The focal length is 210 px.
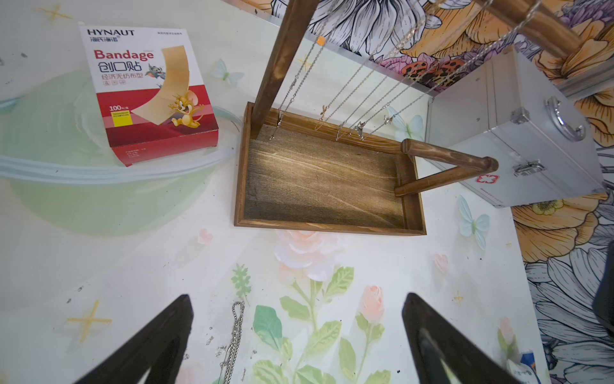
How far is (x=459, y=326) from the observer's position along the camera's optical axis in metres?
0.381

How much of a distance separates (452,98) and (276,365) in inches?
21.47

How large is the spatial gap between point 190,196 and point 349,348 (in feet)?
0.921

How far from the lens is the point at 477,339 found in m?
0.390

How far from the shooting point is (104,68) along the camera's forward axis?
22.0cm

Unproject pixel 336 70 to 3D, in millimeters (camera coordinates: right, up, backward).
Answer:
(69, 209, -417)

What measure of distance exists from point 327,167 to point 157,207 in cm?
23.7

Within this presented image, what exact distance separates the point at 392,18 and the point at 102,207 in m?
0.527

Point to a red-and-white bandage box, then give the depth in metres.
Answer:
(149,96), 0.230 metres

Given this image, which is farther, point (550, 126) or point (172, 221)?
point (550, 126)

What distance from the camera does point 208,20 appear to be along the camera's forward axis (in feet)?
1.094

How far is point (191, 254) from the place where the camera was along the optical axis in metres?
0.248

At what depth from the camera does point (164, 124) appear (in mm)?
229

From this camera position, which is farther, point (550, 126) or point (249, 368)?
point (550, 126)

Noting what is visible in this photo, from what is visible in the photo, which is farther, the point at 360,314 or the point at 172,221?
the point at 360,314

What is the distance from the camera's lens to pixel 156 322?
3.02 inches

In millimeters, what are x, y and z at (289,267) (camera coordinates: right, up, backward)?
(-15, -102, -289)

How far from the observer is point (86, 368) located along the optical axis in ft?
0.637
